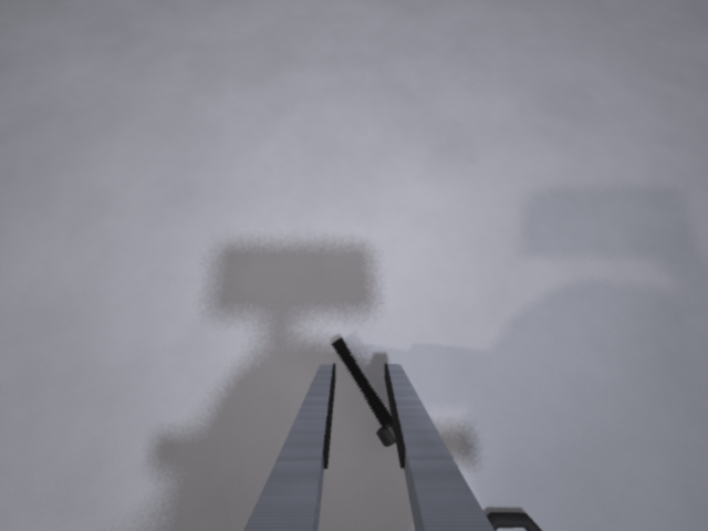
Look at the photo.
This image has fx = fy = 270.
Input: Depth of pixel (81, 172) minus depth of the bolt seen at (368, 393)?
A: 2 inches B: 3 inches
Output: A
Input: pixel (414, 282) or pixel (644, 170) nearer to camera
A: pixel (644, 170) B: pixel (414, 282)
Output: B
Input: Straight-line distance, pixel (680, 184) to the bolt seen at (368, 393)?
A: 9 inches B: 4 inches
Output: A
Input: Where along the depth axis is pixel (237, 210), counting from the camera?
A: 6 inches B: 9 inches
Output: A
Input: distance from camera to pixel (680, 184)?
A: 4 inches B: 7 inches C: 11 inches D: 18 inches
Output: B
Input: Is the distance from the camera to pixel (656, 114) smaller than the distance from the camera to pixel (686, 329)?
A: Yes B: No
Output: B
